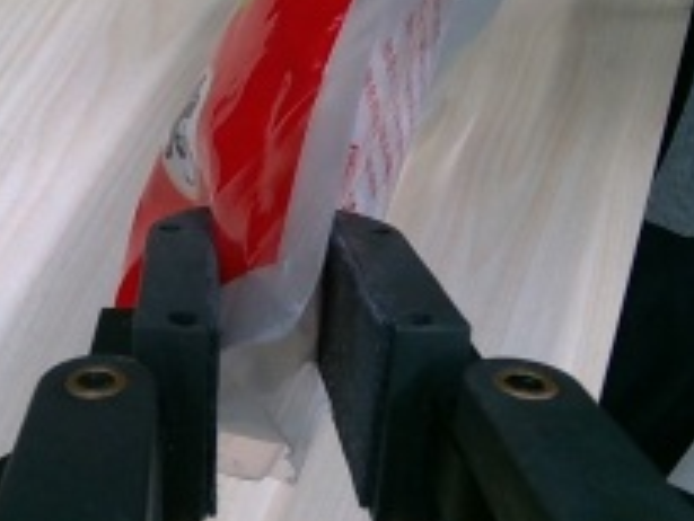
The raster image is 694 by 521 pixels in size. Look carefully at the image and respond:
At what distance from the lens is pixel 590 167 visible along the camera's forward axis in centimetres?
37.5

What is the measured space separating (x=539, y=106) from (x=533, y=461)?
340 mm

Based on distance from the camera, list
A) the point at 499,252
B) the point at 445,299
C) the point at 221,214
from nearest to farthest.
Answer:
the point at 445,299, the point at 221,214, the point at 499,252

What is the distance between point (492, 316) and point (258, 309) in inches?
9.37

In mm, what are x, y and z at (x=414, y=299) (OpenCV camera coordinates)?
(8, 5, 90)

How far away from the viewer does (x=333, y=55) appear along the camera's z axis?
0.366 ft

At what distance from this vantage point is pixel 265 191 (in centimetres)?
10.6

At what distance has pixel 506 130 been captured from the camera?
0.37m

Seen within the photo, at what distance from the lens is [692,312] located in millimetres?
435

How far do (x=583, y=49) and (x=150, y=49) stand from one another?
0.22 m

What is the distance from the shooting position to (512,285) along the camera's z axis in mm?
337

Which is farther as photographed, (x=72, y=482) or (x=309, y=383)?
(x=309, y=383)

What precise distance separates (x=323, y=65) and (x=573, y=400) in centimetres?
6.0

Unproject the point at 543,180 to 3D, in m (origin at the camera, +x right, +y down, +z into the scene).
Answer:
(0.090, -0.037, 0.365)

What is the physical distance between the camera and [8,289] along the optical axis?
11.09 inches

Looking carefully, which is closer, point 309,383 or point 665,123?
point 309,383

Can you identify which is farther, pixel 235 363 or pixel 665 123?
pixel 665 123

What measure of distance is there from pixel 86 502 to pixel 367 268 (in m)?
0.05

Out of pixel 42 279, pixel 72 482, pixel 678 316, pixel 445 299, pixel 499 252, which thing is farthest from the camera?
pixel 678 316

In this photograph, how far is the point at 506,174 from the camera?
0.36 metres

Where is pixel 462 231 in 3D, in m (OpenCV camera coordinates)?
(0.050, -0.013, 0.343)

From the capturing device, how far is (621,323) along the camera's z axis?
1.406 ft

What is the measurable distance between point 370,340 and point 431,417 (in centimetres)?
1.1
